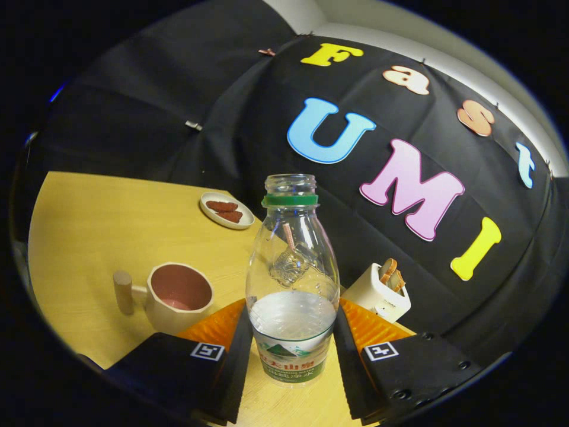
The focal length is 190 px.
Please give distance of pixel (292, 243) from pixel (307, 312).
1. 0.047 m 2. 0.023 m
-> 1. 0.047 m
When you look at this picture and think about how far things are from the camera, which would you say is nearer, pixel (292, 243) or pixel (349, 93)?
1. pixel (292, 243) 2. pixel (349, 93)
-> 1. pixel (292, 243)
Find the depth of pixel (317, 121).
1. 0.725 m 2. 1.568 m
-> 1. 0.725 m
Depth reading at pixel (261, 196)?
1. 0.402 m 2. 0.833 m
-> 2. 0.833 m
